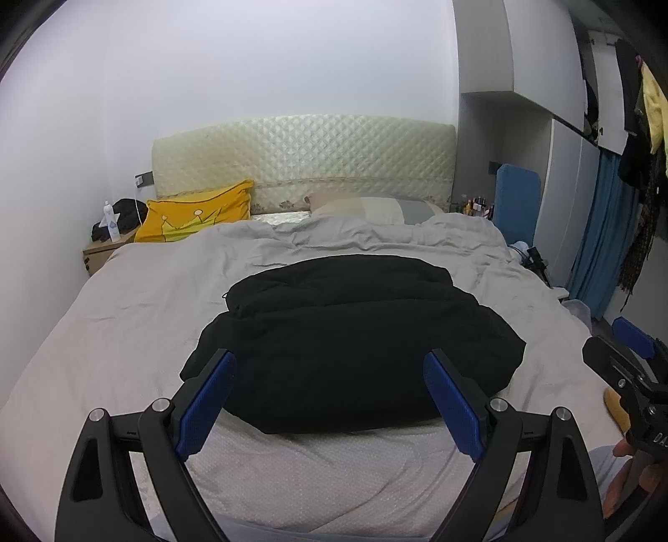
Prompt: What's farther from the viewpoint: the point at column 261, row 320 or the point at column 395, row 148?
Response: the point at column 395, row 148

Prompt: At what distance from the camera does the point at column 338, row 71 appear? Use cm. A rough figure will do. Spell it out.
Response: one hundred four centimetres

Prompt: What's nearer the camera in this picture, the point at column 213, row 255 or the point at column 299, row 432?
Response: the point at column 299, row 432

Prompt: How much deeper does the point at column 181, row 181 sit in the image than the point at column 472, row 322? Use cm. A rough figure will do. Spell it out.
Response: seventy-nine centimetres

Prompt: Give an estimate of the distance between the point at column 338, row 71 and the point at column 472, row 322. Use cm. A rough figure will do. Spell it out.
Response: one hundred thirty-seven centimetres

